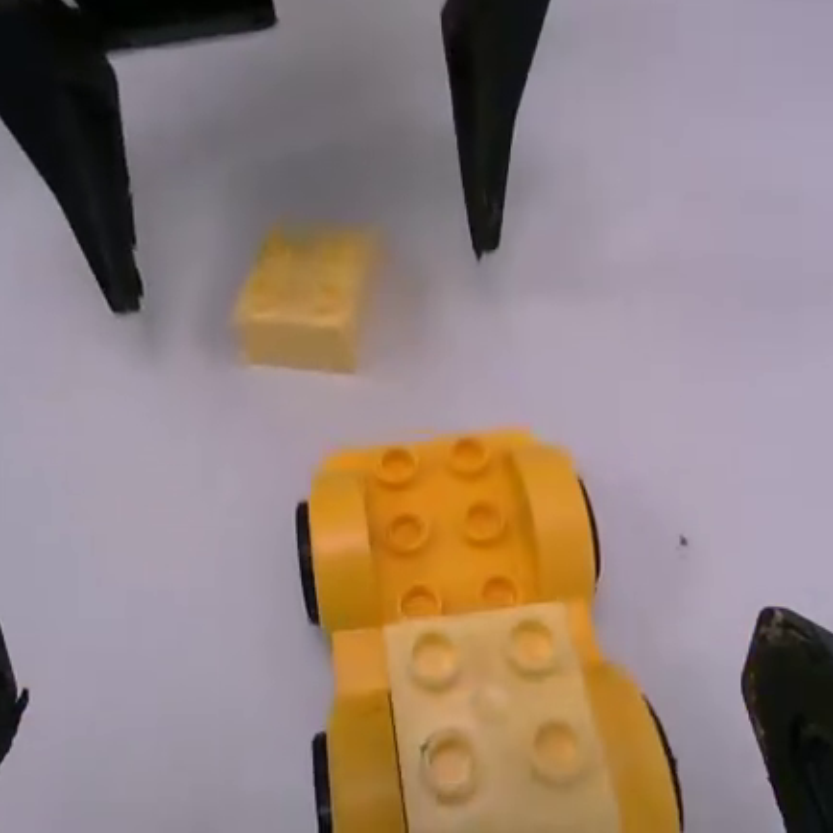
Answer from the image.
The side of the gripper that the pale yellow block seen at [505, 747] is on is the right.
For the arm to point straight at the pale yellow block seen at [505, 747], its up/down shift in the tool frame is 26 millimetres down.
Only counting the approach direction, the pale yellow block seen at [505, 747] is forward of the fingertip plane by 8 millimetres.
